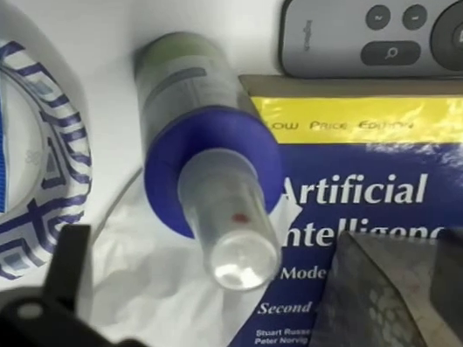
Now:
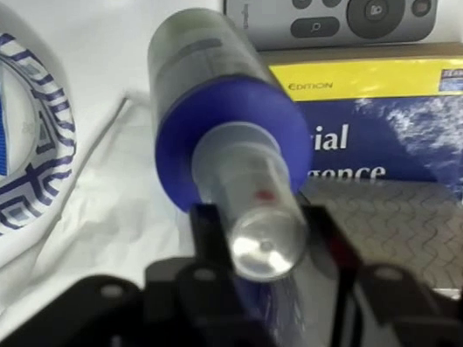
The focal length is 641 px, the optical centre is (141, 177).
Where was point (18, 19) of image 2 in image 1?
[31, 26]
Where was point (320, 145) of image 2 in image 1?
[390, 197]
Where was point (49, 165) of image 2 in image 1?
[56, 204]
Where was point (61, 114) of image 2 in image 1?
[76, 143]
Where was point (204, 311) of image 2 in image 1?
on the gripper
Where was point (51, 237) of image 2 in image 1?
hidden
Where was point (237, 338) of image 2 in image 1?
on the gripper
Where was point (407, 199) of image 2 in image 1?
out of view
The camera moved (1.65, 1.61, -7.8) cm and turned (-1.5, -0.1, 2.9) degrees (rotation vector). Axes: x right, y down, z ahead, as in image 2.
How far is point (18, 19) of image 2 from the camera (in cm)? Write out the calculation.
Same point in image 1: (31, 26)
Lens distortion: small
Corrected for the turn = (31, 26) rotated by (1.5, 0.1, -2.9) degrees = (23, 14)
Parallax in x = 23 - 18 = 5 px, too small to triangulate
Depth ≈ 41.1 cm
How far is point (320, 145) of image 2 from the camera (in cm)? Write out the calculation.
Same point in image 1: (390, 197)
Lens distortion: small
Corrected for the turn = (390, 197) rotated by (1.5, 0.1, -2.9) degrees = (392, 168)
Parallax in x = 392 - 320 = 72 px
Pixels from centre = 392 - 141 = 251 px
Depth = (focal length × move right - pixels from centre × move ahead) / parallax = (641 × 1.65 - 251 × (-7.8)) / 72 = (1057.65 - (-1957.8)) / 72 = 3015.45 / 72 = 41.9 cm
